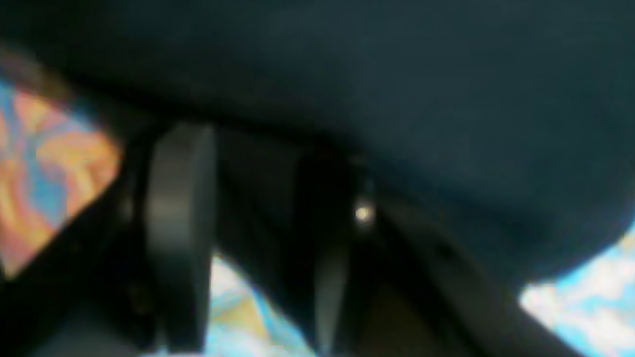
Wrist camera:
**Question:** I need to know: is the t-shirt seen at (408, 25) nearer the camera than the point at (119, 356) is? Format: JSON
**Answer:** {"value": false}

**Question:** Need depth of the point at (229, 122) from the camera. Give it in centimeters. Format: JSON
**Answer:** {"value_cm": 14.9}

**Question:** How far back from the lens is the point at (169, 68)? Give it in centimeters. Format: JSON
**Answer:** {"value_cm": 14.8}

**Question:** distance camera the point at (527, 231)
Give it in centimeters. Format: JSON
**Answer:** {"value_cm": 16.1}

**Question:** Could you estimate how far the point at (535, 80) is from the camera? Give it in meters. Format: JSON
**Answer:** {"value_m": 0.164}

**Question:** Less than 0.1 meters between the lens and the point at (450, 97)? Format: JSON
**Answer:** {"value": false}

